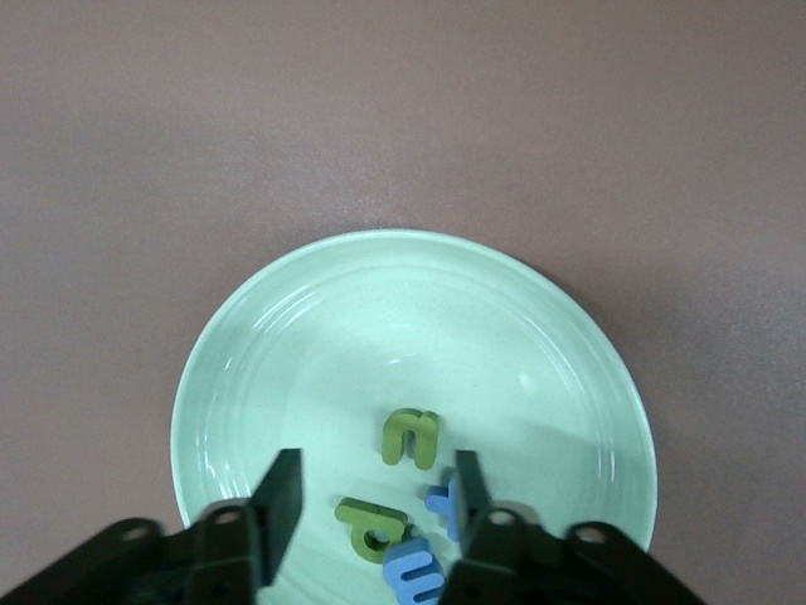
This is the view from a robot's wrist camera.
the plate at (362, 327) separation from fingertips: 7.5 centimetres.
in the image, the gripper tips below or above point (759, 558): Above.
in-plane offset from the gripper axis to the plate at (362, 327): 1.0 centimetres to the left, 4.9 centimetres up.
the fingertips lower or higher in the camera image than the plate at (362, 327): Lower.
